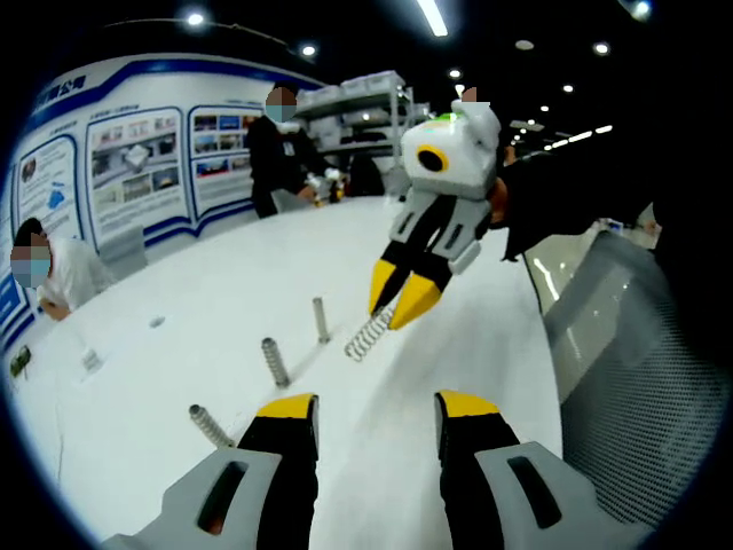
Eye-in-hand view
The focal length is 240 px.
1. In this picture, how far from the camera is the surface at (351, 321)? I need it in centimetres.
32.4 centimetres
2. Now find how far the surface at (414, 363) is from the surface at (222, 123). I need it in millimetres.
2613 millimetres
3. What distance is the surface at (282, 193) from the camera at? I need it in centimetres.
133.2 centimetres
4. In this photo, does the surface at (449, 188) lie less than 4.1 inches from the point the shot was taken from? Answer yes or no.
no
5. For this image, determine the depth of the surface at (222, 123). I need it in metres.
1.657 metres
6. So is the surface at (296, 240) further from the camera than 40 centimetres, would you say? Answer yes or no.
yes
